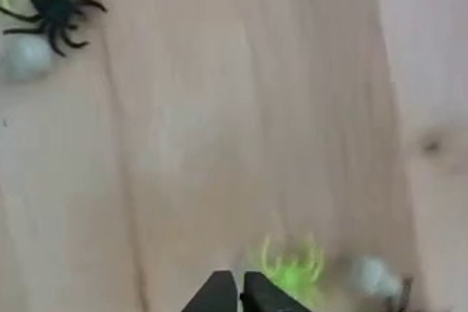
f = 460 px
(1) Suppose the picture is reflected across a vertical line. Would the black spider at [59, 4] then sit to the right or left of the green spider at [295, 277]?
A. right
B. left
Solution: A. right
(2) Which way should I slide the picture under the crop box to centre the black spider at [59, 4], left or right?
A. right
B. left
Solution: A. right
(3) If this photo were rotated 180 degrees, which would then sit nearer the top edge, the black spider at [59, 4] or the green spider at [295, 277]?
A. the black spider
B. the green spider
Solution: B. the green spider
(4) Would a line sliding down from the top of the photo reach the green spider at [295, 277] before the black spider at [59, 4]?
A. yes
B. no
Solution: B. no
